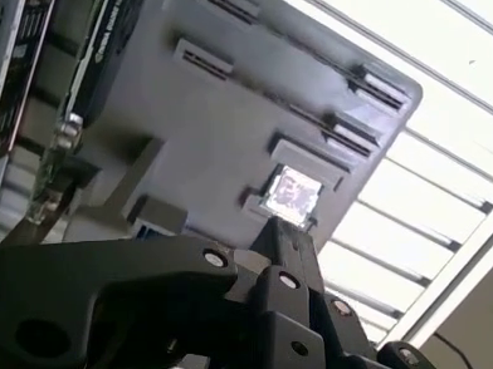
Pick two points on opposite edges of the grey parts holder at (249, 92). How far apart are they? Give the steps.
True size ≈ 15.8 cm
Edge pixels: (182, 208), (299, 11)
Size in pixels = √((299 − 182)² + (208 − 11)²) = 229 px
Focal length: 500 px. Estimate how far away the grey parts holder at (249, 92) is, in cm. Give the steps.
Distance = focal length × true size / size in pixels = 500 × 15.8 / 229 = 34.5 cm
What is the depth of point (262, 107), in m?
0.337
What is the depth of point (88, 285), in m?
0.084
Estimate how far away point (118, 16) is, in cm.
24.7
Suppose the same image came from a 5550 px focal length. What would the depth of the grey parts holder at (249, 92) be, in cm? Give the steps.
Distance = focal length × true size / size in pixels = 5550 × 15.8 / 229 = 382.9 cm
